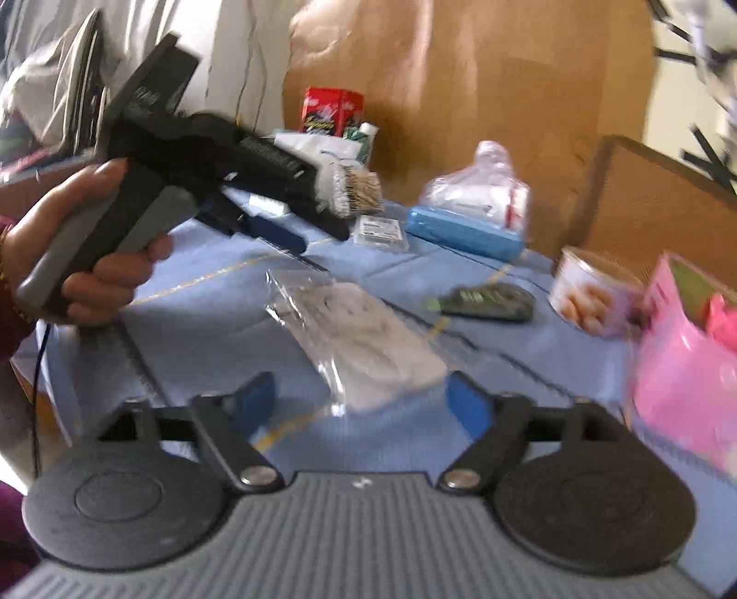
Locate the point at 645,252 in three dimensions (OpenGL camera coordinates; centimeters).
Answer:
(41.0, 6.1, -36.8)

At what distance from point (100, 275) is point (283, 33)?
81.7 cm

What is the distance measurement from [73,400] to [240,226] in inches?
6.81

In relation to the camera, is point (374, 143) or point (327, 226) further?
point (374, 143)

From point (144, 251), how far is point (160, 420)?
12.5cm

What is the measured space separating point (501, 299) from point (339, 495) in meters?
0.23

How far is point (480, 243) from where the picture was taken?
365 millimetres

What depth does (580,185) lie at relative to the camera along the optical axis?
446 mm

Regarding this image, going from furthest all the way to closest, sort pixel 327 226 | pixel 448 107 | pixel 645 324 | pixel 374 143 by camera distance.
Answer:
pixel 374 143 > pixel 448 107 > pixel 645 324 > pixel 327 226

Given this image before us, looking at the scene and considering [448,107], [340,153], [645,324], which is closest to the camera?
[645,324]

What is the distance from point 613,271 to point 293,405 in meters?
0.29

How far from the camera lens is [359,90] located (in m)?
0.61

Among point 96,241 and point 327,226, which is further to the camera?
point 327,226

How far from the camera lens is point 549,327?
0.24 meters

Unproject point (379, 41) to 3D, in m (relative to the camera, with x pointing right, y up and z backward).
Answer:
(0.037, 0.497, -0.542)

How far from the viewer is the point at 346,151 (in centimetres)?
45.1

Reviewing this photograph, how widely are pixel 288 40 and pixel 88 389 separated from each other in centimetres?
84.4

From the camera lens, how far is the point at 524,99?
1.472ft

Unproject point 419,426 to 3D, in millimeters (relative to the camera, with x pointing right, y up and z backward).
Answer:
(27, -60, -148)

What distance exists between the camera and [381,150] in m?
0.63

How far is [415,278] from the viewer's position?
0.28m

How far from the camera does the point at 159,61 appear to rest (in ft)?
0.44

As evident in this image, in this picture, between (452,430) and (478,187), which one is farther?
(478,187)
